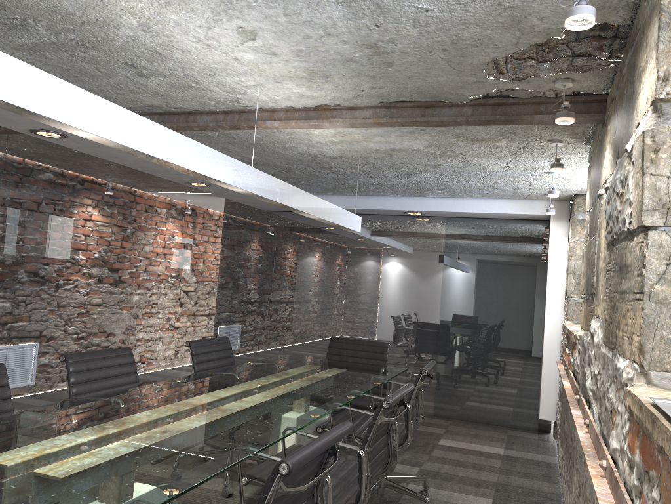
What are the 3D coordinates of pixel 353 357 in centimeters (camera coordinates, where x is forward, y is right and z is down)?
(443, 14, 81)

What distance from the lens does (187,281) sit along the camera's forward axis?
20.3 ft

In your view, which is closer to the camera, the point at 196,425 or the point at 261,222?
the point at 196,425

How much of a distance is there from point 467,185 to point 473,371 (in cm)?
195

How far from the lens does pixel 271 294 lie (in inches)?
257

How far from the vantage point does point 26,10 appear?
2102 mm

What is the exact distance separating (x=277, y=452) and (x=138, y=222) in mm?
2958

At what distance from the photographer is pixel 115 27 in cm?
219

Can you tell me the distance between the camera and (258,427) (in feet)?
6.97

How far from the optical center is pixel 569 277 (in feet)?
15.9

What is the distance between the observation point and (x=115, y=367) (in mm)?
2931

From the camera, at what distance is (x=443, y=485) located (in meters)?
3.78

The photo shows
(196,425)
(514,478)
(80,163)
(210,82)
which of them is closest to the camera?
(196,425)

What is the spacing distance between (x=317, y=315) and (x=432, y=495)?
2976mm

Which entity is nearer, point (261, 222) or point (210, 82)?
point (210, 82)

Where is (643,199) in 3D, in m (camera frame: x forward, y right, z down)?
(1.38, 0.73, -0.12)

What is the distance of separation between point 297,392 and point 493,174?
241cm

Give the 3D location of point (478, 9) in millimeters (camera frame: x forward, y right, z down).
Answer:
(1837, 453, -765)

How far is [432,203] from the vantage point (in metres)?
5.59

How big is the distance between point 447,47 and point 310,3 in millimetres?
559

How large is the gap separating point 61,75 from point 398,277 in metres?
3.98

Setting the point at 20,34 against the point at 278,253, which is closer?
the point at 20,34

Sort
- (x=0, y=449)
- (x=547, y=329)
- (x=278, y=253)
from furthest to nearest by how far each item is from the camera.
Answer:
(x=278, y=253)
(x=547, y=329)
(x=0, y=449)
